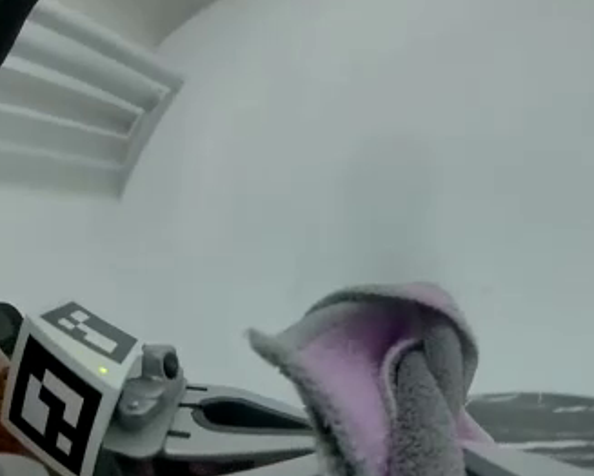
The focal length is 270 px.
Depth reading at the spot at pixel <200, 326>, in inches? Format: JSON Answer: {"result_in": 42.0}
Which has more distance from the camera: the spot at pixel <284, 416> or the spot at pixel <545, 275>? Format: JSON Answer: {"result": "spot at pixel <545, 275>"}
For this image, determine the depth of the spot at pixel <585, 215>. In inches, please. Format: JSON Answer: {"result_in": 17.0}
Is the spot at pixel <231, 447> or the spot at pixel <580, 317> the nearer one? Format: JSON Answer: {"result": "spot at pixel <231, 447>"}
